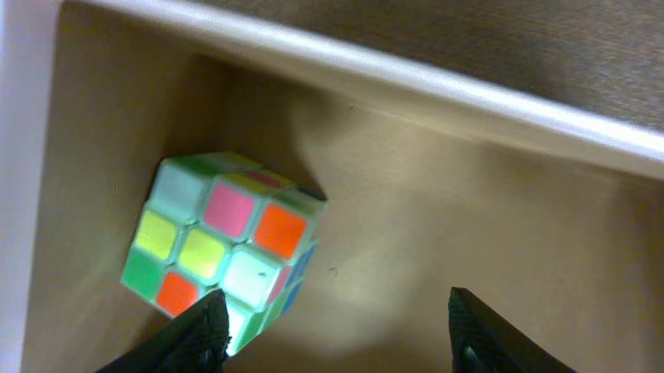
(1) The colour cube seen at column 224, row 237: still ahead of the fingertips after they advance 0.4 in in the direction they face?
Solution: Yes
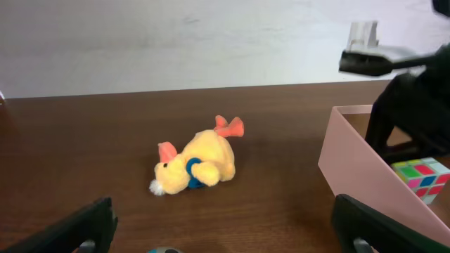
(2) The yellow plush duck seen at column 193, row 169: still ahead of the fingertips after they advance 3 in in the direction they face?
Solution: Yes
